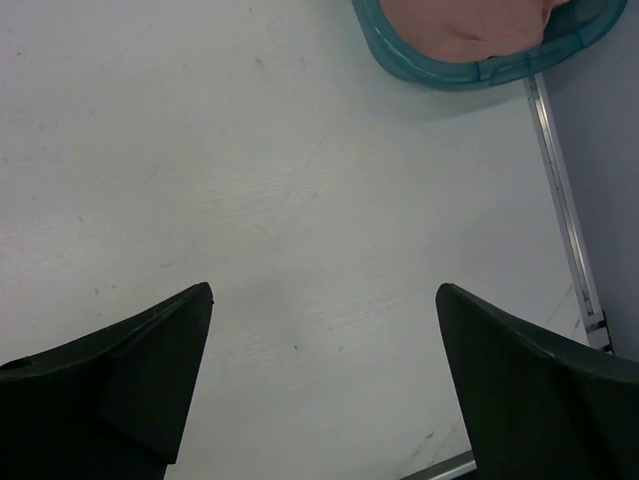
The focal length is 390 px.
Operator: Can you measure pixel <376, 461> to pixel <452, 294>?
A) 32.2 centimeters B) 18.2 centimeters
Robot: A
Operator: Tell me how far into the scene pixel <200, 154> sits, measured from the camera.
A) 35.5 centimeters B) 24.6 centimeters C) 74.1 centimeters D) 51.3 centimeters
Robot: A
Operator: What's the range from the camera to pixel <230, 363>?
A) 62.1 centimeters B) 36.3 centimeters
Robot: B
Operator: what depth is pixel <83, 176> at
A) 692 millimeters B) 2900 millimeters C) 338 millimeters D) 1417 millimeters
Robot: C
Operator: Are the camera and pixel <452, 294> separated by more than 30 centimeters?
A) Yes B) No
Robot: B
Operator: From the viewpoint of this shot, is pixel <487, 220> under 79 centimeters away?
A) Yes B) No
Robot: A
